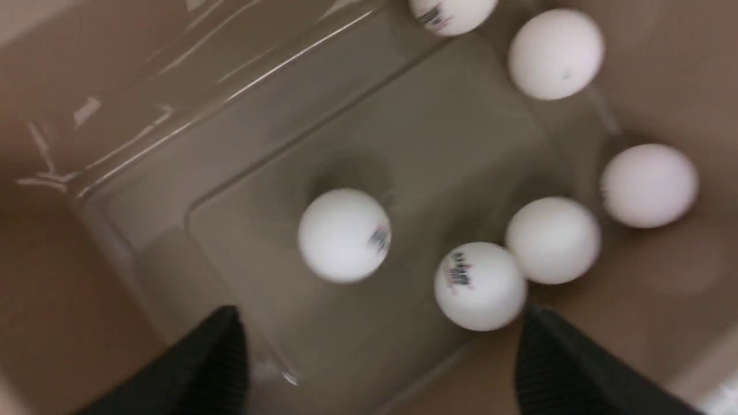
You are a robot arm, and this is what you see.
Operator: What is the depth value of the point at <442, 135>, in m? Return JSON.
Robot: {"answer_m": 0.266}
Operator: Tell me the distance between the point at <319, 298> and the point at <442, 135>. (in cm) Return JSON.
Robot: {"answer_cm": 10.3}
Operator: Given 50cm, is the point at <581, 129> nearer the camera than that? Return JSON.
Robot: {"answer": true}
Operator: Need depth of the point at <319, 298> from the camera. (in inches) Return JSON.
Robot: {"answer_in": 9.8}
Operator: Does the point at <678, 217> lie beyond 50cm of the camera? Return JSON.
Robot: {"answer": false}
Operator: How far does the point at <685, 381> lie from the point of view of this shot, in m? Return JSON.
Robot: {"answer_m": 0.184}
